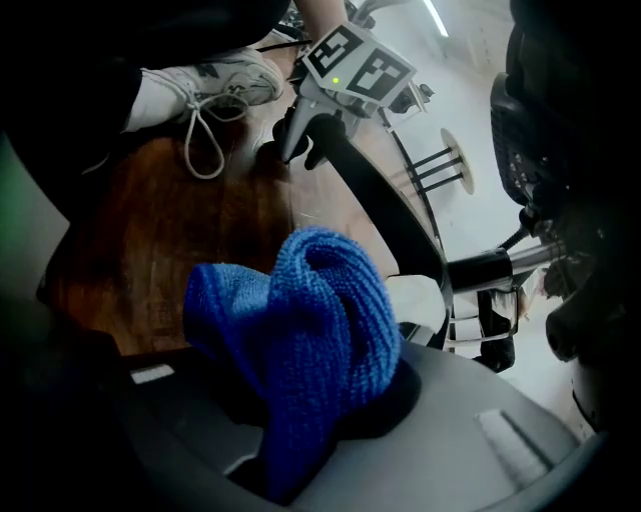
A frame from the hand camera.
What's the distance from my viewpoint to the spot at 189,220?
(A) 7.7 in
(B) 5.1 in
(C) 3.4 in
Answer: B
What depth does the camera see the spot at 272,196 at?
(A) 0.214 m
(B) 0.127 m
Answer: A
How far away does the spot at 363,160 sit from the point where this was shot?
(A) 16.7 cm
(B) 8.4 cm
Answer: A
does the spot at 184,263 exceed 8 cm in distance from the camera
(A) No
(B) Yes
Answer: B
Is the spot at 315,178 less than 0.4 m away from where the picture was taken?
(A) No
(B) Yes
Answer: B
